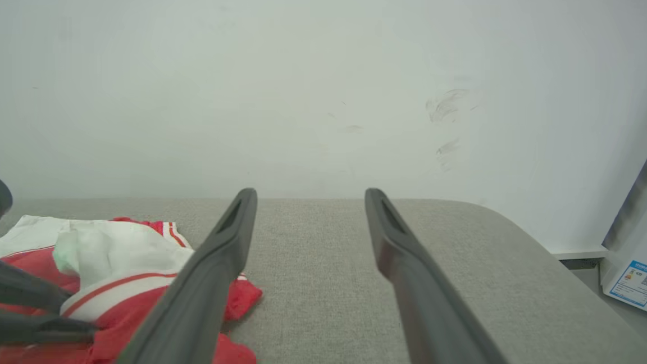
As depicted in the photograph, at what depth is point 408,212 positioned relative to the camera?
0.405 m

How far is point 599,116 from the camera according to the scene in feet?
1.933

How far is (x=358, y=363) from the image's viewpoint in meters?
0.198

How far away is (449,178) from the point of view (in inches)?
24.86

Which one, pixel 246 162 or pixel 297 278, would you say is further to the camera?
pixel 246 162

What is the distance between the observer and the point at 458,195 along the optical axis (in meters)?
0.651

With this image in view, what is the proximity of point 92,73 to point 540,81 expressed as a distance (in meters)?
0.874

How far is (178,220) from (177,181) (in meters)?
0.288

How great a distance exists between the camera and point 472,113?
56.7cm

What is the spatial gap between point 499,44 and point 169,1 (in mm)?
598

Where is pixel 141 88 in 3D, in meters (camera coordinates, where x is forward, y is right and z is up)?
(0.507, -0.354, 0.183)

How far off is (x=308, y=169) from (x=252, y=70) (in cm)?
22.9

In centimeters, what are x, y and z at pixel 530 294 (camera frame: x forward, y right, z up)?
(27.1, 20.2, -11.0)

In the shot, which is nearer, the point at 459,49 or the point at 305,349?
the point at 305,349

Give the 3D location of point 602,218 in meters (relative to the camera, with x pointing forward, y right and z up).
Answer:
(0.719, 0.729, -0.096)

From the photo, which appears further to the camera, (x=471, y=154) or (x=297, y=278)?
(x=471, y=154)

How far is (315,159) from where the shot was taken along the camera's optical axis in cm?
59.3

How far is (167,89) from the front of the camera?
0.511 meters

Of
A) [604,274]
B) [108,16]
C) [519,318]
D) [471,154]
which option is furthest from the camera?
[604,274]

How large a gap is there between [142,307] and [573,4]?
76.9 cm

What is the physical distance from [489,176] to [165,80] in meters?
0.714

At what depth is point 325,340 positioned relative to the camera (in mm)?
211

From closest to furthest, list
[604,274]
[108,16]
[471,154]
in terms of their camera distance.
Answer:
1. [108,16]
2. [471,154]
3. [604,274]
